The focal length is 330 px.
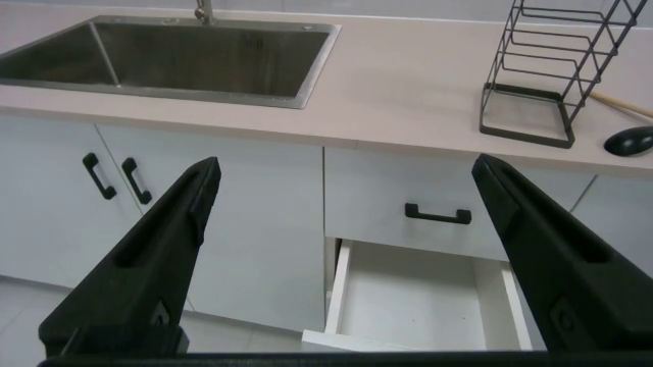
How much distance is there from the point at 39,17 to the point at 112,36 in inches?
9.30

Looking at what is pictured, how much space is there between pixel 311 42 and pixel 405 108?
0.406 meters

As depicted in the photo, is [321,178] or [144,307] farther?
[321,178]

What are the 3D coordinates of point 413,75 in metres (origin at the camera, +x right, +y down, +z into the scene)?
(0.166, -0.212, 0.620)

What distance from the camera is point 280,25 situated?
33.37 inches

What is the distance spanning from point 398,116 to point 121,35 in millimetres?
829

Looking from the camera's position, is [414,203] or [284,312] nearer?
[414,203]

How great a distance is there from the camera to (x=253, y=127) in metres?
0.484

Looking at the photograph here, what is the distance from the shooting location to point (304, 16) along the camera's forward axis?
0.920 meters

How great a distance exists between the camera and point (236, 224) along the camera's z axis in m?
0.658

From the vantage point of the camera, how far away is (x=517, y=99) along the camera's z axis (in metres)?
0.541

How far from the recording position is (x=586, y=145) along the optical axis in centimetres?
45.4

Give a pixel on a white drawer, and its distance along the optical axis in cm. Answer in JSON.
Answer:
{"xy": [418, 296], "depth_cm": 73.4}

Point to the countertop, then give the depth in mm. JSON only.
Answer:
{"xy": [409, 92], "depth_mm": 569}

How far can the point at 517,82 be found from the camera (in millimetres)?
604

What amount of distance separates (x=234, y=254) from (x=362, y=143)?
41.9cm

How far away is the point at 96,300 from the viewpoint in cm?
6.9

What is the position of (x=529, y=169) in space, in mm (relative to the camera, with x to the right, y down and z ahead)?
(283, -28, 459)

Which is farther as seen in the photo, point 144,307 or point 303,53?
point 303,53
